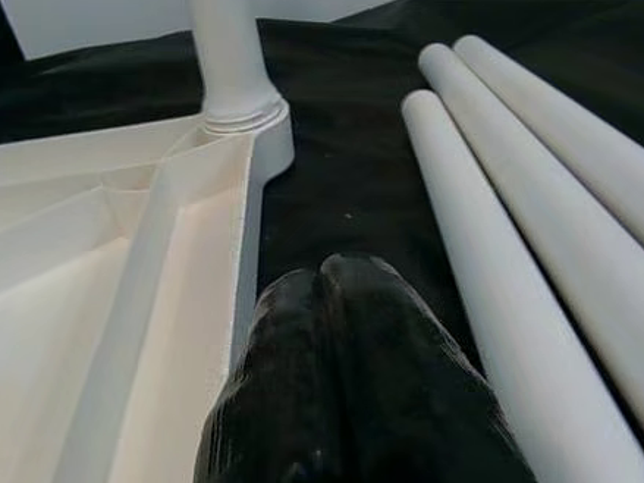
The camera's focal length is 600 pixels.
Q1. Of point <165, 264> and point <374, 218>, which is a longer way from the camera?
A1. point <374, 218>

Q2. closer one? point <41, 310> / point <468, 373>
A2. point <468, 373>

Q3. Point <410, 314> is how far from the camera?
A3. 7.1 centimetres

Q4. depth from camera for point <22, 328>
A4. 22.9 centimetres

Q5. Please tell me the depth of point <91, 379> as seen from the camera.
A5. 16.7 centimetres

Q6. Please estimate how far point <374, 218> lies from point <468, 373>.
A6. 19.0 centimetres

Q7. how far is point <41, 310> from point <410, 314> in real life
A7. 20.7 centimetres

